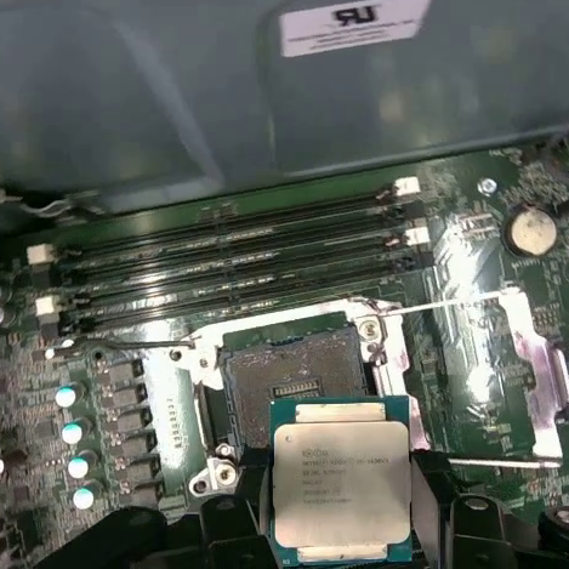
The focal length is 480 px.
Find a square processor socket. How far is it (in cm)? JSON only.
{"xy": [318, 365], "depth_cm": 20.3}
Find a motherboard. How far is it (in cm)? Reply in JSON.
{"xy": [111, 357], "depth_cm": 20.3}
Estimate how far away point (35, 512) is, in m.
0.199
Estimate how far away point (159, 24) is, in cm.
8.8
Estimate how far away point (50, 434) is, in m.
0.200
